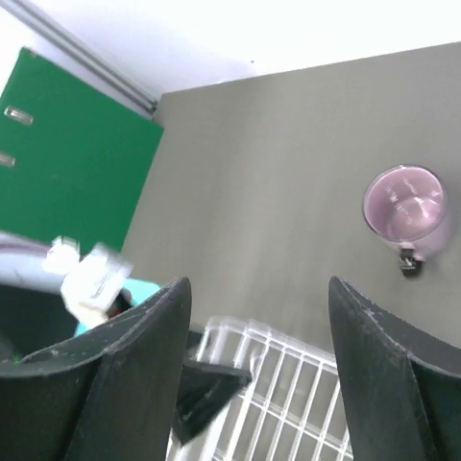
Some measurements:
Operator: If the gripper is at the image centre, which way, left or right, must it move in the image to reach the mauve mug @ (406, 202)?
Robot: right
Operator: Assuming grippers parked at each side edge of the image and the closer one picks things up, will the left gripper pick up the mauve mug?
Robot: no
